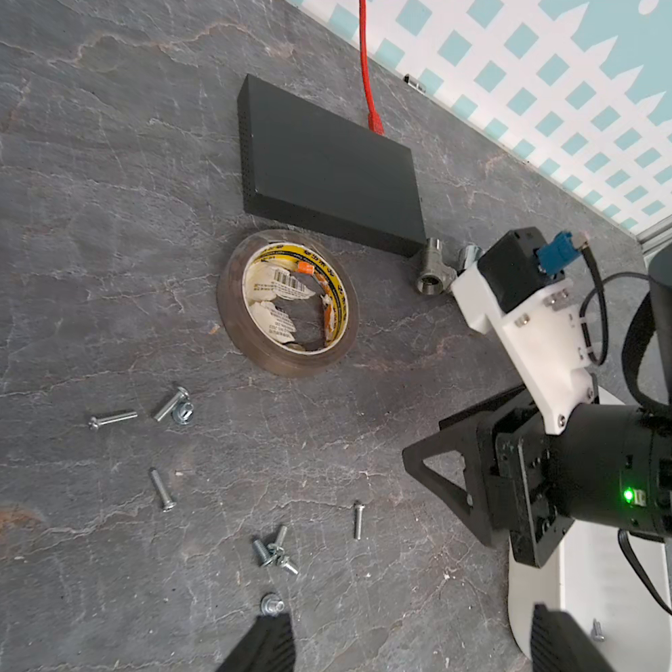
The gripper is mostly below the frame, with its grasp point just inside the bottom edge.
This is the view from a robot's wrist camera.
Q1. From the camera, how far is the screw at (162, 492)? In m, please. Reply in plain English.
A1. The depth of the screw at (162, 492) is 0.251 meters.

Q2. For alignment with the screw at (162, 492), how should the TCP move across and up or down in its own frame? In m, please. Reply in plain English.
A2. To center the screw at (162, 492) on the tool axis, the gripper moves 0.134 meters left and 0.075 meters down.

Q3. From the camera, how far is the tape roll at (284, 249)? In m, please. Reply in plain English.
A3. The depth of the tape roll at (284, 249) is 0.327 meters.

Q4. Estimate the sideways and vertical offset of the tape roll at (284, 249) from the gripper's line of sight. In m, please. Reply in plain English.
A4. The end effector points straight at the tape roll at (284, 249) after shifting 0.086 meters left and 0.022 meters up.

